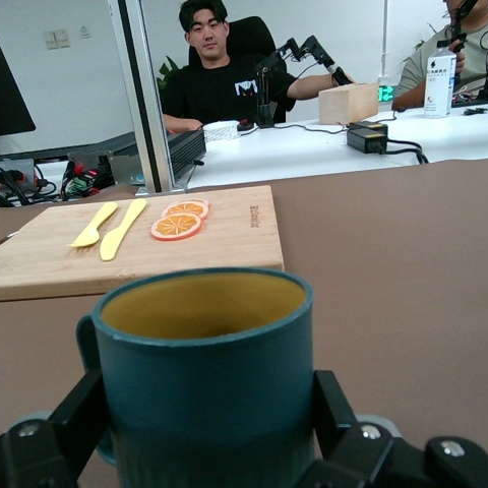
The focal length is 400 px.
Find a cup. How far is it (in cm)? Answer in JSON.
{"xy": [204, 350], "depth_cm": 10.7}
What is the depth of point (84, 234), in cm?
43.8
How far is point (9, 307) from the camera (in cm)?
35.7
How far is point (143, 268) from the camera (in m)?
0.361
